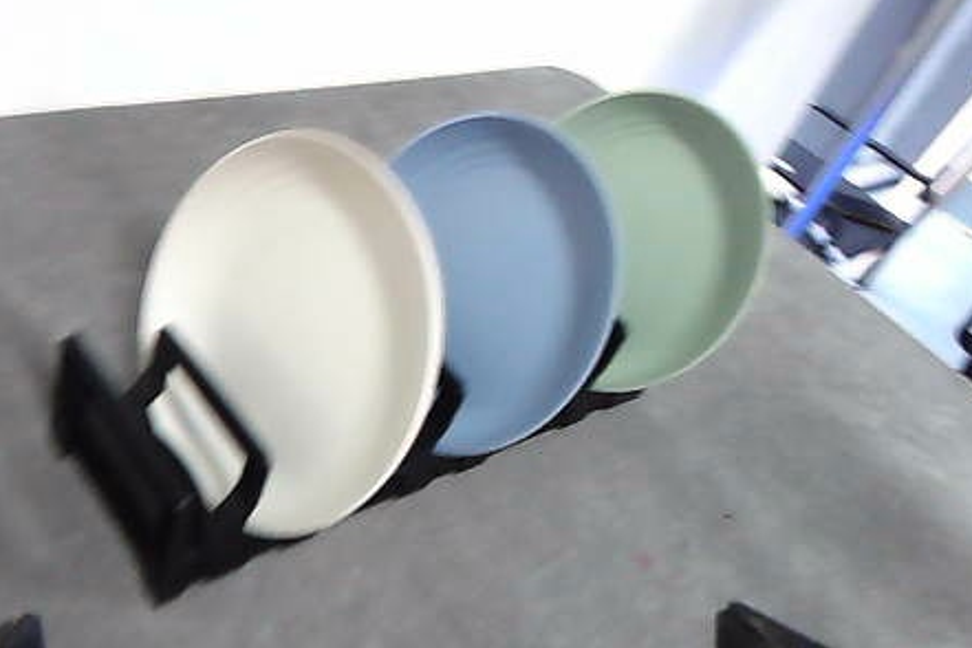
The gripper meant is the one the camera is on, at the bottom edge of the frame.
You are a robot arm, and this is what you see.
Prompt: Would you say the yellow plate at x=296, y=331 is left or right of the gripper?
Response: Left

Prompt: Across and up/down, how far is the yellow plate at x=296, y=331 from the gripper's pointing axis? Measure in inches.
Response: Left: 1.8 in; down: 2.4 in

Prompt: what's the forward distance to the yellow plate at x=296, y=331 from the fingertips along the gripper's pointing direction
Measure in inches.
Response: 16.2 in

